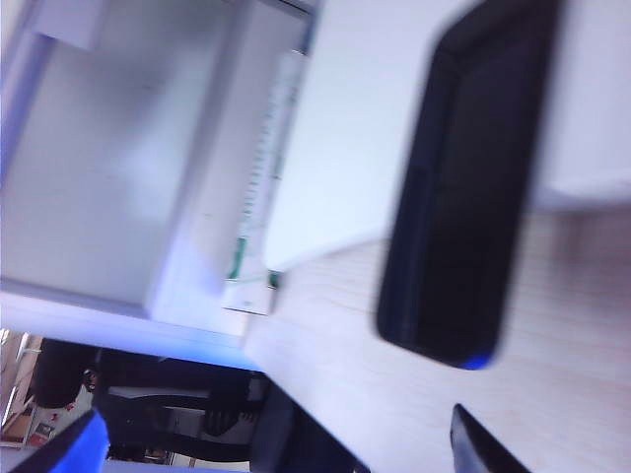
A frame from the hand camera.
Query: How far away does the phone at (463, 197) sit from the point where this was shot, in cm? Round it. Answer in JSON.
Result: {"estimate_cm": 19}
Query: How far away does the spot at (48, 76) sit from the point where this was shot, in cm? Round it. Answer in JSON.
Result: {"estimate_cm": 65}
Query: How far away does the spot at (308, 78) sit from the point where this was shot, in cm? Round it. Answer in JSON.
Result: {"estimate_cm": 55}
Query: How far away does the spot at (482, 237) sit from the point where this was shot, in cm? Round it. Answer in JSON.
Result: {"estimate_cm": 17}
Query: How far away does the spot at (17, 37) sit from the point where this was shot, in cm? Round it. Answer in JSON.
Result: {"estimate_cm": 61}
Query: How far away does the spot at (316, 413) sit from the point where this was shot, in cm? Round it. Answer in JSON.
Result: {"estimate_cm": 41}
